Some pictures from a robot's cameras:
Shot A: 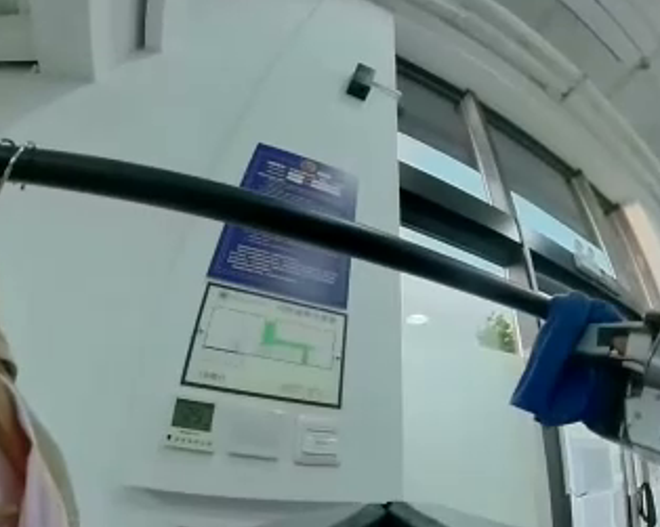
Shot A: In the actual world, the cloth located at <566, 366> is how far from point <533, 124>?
About 3688 mm, straight-line.
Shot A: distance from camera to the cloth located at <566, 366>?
Approximately 224 mm.
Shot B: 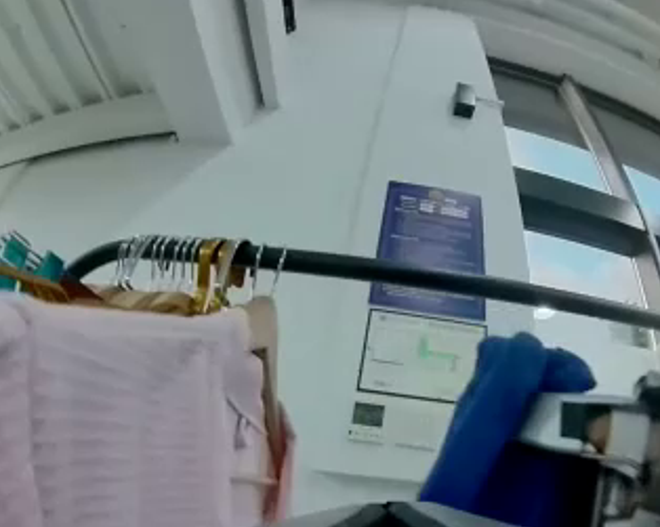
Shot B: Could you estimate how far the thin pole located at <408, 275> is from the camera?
309 mm, roughly.
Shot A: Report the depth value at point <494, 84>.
Approximately 2769 mm.
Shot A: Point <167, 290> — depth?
Around 601 mm.
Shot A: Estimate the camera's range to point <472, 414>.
Roughly 964 mm from the viewpoint.
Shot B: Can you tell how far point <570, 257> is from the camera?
Roughly 1290 mm from the viewpoint.
